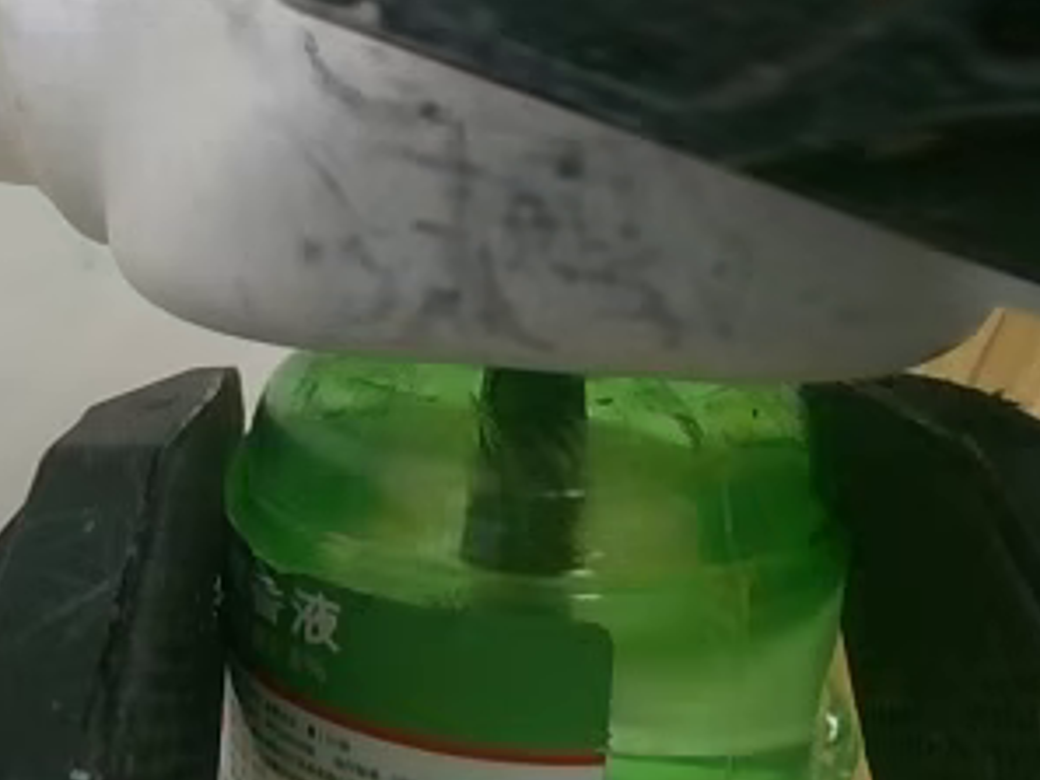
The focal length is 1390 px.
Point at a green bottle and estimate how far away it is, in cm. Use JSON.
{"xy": [530, 603], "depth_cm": 7.3}
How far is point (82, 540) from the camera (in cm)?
7.4
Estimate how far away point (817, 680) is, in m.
0.079
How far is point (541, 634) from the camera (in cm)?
7.3
